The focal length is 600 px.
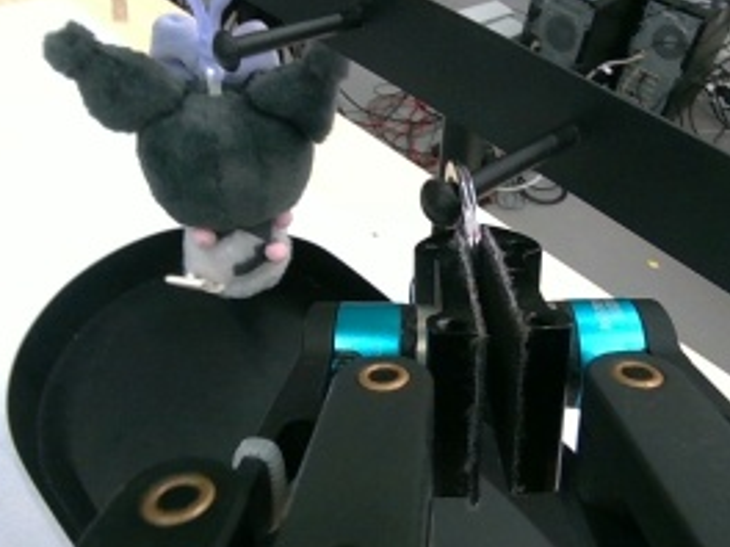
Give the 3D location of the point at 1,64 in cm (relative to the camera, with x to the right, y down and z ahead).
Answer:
(-26.5, -15.3, 45.4)

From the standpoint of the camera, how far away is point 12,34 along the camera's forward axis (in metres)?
0.483

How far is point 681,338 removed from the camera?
1146 mm

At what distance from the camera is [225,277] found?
10.12 inches

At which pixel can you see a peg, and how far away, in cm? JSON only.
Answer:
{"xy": [510, 164], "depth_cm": 11.7}

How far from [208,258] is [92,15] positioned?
0.386m

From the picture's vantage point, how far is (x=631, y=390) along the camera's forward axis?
6.0 centimetres

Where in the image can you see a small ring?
(468, 211)

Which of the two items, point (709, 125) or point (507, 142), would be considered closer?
point (507, 142)

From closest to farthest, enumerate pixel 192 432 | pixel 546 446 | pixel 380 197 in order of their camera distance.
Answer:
1. pixel 546 446
2. pixel 192 432
3. pixel 380 197

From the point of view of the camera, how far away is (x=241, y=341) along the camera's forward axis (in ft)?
0.996

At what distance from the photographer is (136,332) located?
304 millimetres

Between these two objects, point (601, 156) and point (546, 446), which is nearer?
point (546, 446)

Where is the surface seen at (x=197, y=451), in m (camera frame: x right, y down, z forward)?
(-0.072, 0.077, 0.267)

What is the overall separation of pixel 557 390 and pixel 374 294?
0.713ft

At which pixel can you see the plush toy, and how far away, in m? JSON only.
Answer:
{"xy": [217, 156], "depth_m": 0.212}

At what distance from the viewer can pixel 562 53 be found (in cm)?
138.9

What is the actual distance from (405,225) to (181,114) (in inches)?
8.01

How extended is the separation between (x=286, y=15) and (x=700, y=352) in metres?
1.189

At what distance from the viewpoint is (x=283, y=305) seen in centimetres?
31.8
